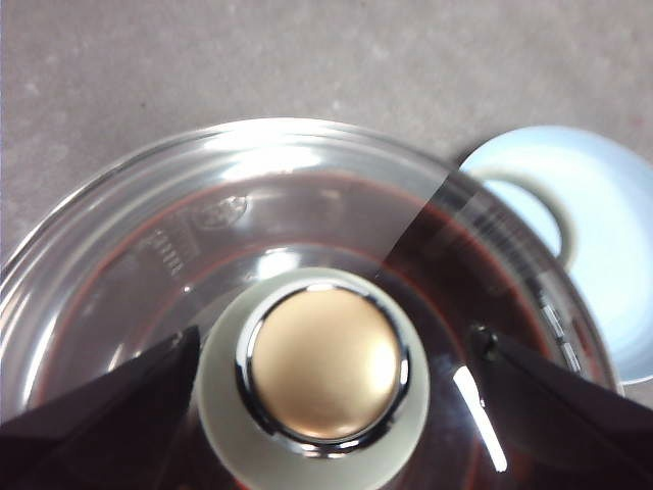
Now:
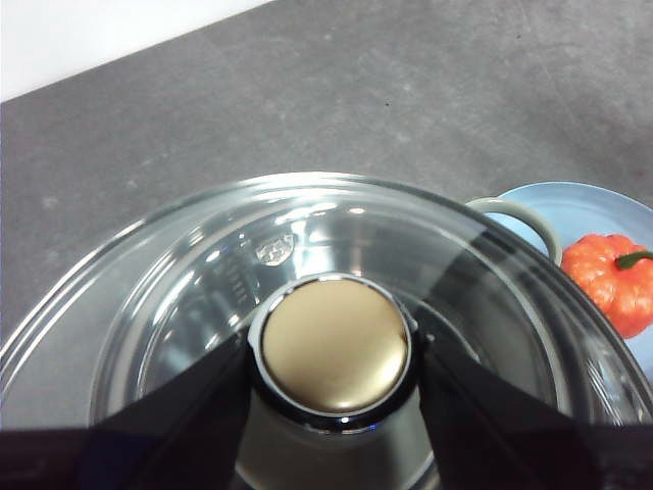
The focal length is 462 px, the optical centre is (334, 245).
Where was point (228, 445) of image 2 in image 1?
on the gripper
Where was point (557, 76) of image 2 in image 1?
out of view
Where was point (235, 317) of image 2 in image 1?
hidden
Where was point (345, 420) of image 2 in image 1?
moved
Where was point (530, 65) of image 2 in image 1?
out of view
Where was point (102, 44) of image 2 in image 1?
out of view
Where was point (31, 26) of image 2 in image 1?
out of view
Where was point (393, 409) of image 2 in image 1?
moved
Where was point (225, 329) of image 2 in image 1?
hidden
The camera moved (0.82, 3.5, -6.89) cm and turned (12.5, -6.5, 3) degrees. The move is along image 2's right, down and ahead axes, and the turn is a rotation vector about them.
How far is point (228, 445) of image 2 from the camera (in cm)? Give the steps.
In image 1: it moves with the camera, so can't triangulate
Depth by eye: about 10.2 cm
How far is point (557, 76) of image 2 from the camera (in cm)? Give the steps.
In image 1: out of view, so can't triangulate
Depth by eye: about 57.0 cm
